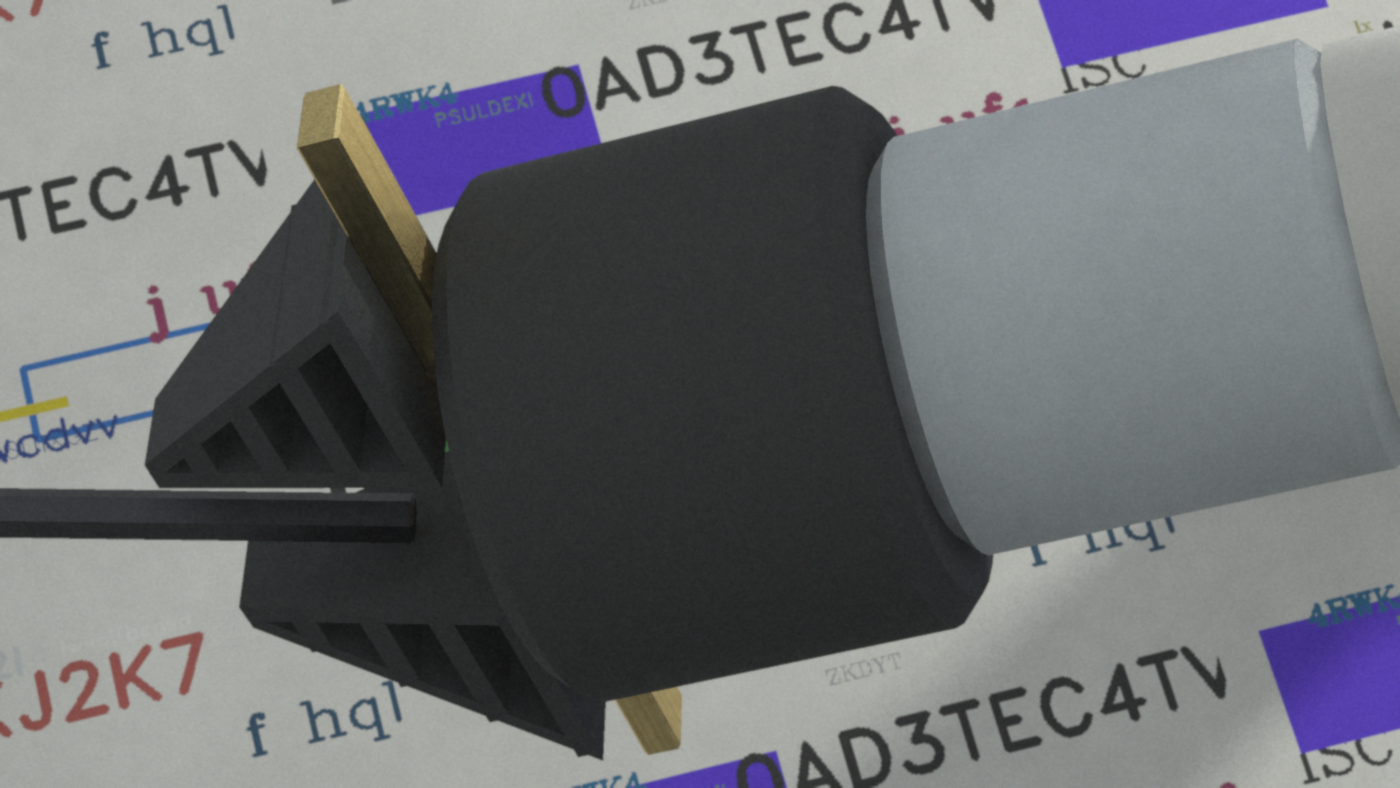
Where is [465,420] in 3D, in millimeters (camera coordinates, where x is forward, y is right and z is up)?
(503, -31, -4)

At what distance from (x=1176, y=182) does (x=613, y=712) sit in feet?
1.553

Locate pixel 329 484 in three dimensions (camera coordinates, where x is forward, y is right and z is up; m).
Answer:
(0.527, -0.051, -0.013)

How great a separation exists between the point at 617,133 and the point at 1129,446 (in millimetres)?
528

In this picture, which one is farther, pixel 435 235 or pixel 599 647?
pixel 435 235

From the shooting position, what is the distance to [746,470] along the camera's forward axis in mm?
495

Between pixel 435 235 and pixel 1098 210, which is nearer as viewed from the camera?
pixel 1098 210

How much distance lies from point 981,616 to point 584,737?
1.330 ft

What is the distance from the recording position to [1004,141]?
0.505 meters

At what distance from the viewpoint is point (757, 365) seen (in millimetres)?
492

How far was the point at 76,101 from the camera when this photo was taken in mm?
1015

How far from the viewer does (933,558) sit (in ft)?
1.654

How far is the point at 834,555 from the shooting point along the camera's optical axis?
500mm

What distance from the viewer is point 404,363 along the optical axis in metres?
0.516

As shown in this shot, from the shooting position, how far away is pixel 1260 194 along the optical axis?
1.594 ft

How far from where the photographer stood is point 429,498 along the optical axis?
560 mm

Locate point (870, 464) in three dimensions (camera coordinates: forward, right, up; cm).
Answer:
(49.2, 2.2, -0.9)

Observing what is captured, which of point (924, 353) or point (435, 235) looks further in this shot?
point (435, 235)

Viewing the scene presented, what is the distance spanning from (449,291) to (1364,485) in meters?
0.507

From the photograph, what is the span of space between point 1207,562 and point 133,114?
30.8cm

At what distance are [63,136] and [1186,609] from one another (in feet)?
1.056
